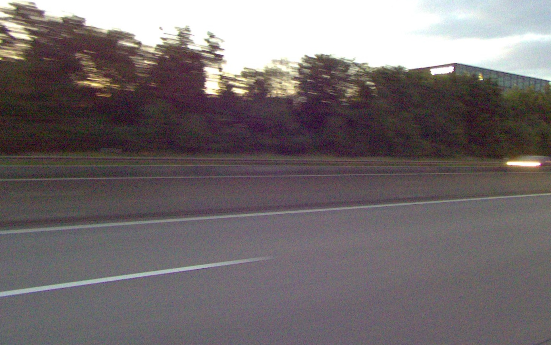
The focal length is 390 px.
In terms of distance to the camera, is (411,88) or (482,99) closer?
(411,88)

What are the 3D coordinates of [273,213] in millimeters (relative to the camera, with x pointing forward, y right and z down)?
(9835, -53, 974)

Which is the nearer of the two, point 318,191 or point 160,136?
point 318,191

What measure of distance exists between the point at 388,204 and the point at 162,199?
6.76 m

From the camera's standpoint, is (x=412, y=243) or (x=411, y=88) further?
(x=411, y=88)

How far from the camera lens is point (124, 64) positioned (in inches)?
1291

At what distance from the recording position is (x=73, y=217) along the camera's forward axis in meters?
7.98

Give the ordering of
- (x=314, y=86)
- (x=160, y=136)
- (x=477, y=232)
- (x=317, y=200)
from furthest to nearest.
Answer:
(x=314, y=86)
(x=160, y=136)
(x=317, y=200)
(x=477, y=232)

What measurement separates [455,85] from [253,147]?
35.5 meters

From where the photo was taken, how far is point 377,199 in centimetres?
1231

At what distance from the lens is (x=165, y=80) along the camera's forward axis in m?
35.9

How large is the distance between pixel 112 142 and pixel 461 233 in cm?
3042

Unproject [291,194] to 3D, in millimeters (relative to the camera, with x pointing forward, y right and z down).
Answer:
(10836, 456, 565)

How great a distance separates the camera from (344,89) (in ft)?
144

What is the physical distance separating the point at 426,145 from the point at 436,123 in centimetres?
598

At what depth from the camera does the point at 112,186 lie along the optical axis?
852cm

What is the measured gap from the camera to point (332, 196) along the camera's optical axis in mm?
11495

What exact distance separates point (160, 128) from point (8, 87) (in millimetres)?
11217

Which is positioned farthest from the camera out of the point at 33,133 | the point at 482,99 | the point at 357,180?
the point at 482,99

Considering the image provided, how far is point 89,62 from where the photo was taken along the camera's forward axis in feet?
111

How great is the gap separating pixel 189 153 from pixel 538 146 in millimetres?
63732

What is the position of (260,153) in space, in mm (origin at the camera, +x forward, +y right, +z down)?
(38278, -1443, -1782)

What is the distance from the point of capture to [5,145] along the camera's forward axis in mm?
27679
